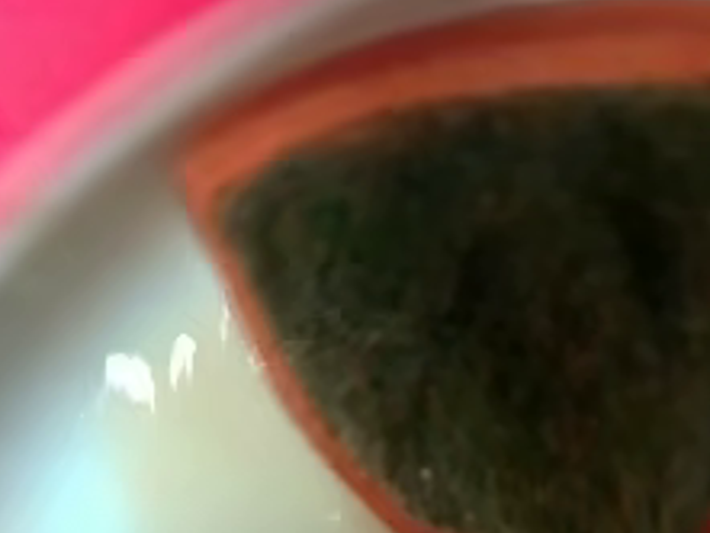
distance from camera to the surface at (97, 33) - 3.9 inches.
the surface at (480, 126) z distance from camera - 3.8 inches.
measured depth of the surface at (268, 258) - 4.0 inches.
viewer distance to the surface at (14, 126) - 3.9 inches.
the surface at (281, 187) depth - 4.0 inches.
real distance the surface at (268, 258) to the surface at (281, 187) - 0.3 inches.
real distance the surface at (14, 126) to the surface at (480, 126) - 1.6 inches.
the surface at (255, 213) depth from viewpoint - 4.0 inches.
